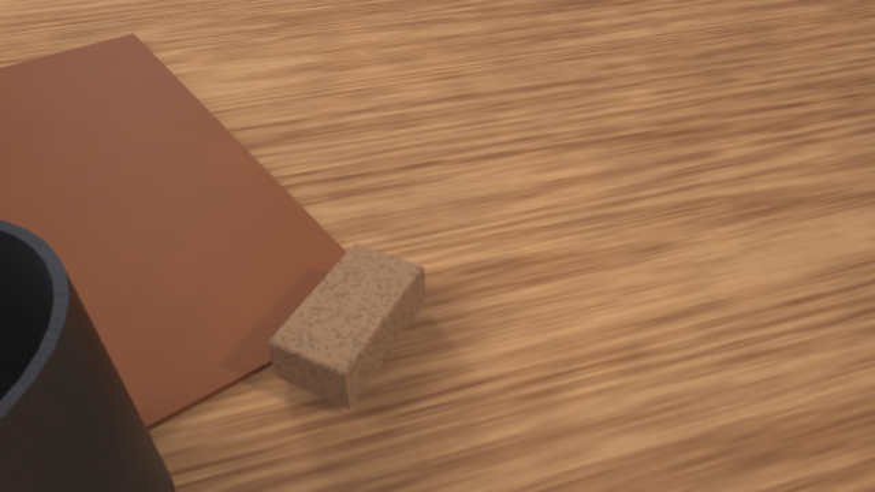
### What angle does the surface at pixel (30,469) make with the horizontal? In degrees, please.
90

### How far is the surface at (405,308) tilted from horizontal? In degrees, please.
90

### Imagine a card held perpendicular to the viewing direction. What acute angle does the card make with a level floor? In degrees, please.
48

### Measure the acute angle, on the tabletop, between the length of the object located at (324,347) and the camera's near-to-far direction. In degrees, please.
26

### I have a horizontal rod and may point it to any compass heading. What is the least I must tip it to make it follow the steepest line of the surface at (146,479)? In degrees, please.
90

